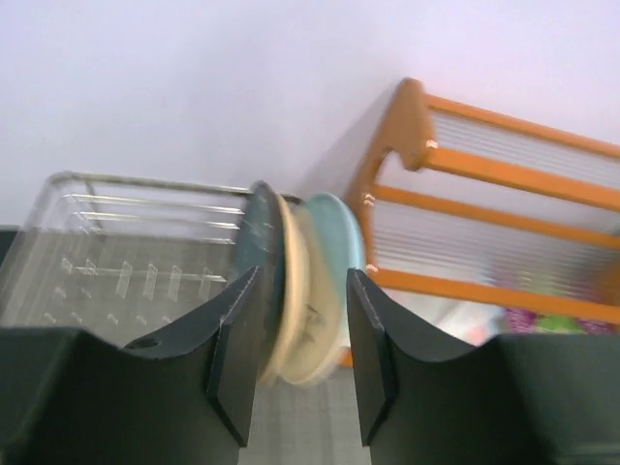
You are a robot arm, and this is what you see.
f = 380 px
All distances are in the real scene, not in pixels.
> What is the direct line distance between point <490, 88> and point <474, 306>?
~11.9 inches
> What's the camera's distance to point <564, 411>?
~1.2 inches
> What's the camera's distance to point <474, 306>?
~21.3 inches
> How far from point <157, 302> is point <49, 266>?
~5.6 inches
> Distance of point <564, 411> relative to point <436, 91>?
~15.9 inches
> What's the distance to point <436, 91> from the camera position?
~15.2 inches
